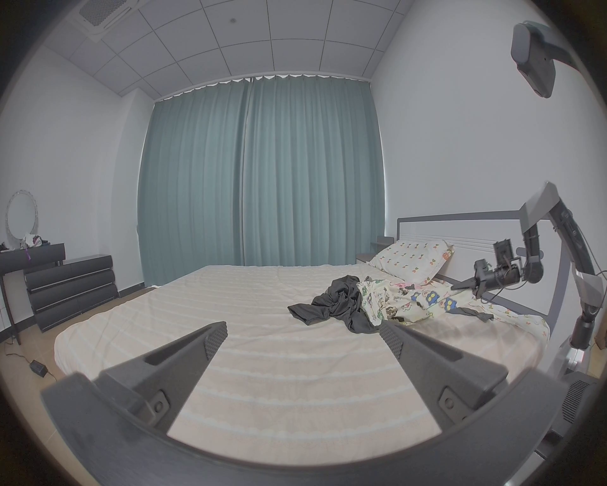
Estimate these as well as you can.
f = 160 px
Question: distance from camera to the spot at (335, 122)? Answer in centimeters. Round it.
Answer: 171 centimeters.

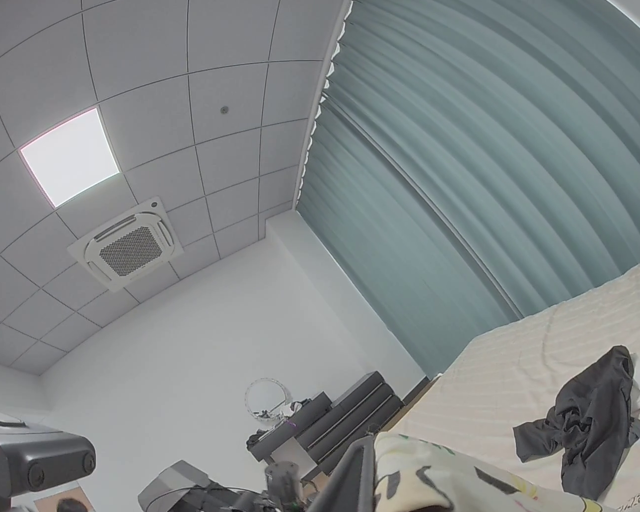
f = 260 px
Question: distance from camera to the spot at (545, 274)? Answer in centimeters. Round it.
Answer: 122 centimeters.

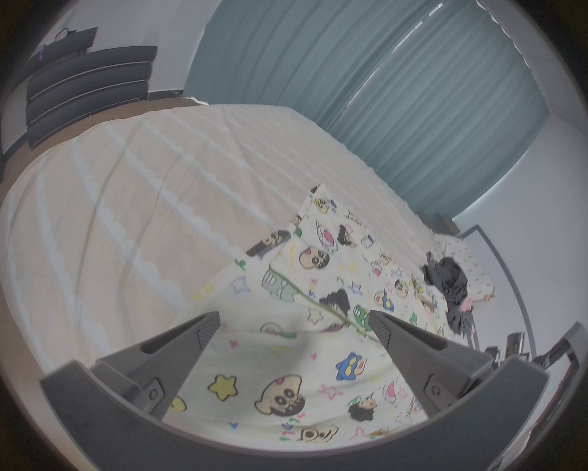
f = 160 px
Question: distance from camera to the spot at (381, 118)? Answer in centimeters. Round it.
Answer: 102 centimeters.

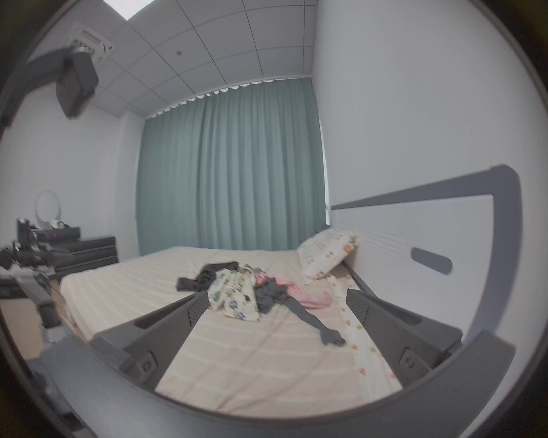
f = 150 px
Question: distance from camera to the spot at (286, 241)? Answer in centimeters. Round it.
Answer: 185 centimeters.

